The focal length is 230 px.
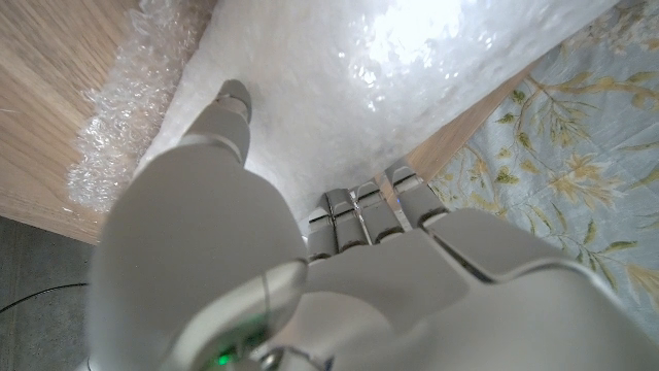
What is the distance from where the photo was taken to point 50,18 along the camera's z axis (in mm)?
124

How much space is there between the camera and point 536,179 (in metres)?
0.486

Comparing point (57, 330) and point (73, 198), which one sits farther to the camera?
point (57, 330)

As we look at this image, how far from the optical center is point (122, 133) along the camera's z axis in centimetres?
18.8

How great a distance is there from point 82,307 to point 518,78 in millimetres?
1230

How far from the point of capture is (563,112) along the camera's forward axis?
0.401 m

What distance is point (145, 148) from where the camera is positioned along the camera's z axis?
20.3cm

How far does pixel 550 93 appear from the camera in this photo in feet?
1.349

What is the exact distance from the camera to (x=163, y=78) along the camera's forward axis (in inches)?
6.65

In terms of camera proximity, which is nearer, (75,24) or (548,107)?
(75,24)

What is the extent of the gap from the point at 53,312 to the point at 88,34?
943 mm

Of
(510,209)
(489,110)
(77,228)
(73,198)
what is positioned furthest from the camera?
(510,209)

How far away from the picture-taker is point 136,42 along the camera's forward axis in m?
0.148

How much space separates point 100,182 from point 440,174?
0.820m

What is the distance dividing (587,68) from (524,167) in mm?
195

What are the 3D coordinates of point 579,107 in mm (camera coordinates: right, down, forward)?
(422, -127, 379)

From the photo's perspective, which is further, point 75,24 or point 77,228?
point 77,228

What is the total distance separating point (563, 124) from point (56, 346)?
1.305 meters

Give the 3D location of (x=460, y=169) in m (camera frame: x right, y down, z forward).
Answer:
(0.402, -0.059, 0.674)

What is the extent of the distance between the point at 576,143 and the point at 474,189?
0.268 m

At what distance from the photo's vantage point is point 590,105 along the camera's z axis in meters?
0.364

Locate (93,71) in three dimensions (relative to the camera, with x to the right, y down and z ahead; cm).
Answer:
(-15.2, -7.2, 15.0)

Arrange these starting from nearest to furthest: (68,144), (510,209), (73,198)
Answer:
(68,144) → (73,198) → (510,209)
